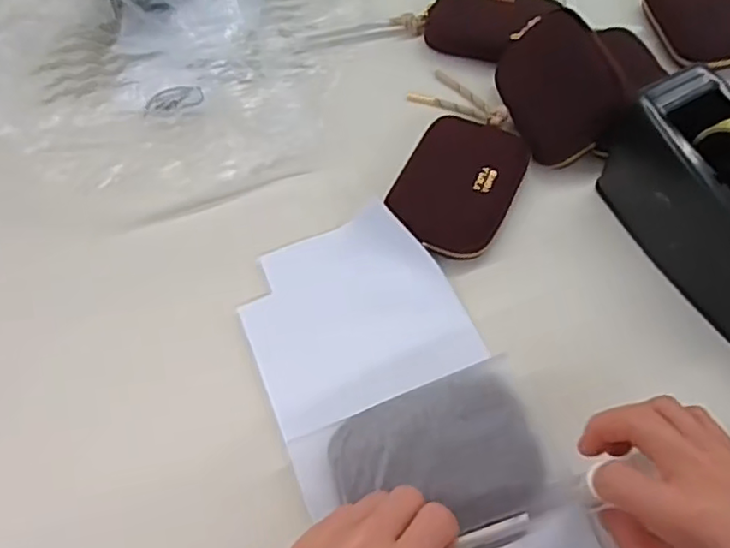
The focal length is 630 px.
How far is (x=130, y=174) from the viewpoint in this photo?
1.695 ft

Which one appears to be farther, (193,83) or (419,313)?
(193,83)

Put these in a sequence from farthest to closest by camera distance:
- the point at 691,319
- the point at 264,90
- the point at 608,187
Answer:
the point at 264,90, the point at 608,187, the point at 691,319

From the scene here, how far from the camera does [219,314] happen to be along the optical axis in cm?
44.5

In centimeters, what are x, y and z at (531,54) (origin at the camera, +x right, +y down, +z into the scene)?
(12.9, -16.9, 48.5)

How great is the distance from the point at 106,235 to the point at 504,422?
0.33 m

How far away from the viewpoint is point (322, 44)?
572 millimetres

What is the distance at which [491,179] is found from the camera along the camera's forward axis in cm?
44.5

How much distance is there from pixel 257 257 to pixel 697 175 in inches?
11.57

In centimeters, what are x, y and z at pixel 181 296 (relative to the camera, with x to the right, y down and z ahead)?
(-12.9, 1.7, 45.8)

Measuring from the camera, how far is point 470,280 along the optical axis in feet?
1.43

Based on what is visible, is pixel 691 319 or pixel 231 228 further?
pixel 231 228

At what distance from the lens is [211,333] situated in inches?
17.34

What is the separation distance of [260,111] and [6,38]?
234 millimetres

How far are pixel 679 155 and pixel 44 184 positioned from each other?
46.4cm

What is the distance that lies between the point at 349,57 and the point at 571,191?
23.5 cm

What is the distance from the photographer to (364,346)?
41.1 cm

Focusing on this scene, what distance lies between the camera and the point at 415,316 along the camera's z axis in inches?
16.26

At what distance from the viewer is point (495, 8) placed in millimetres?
532

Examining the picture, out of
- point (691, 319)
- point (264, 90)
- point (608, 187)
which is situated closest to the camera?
point (691, 319)

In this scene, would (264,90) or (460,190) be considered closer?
(460,190)

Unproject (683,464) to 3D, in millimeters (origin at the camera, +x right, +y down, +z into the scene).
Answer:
(150, 90, 283)

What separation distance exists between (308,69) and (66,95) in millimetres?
207
